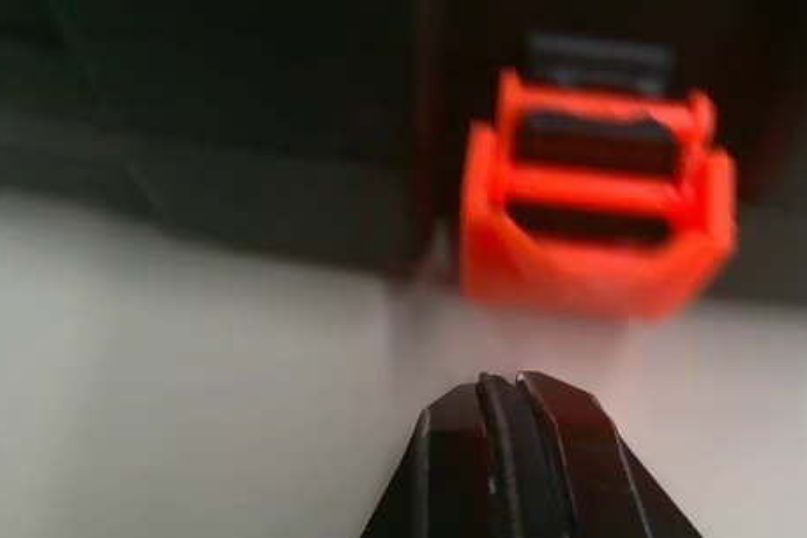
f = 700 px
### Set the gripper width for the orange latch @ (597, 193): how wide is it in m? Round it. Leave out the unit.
0.03

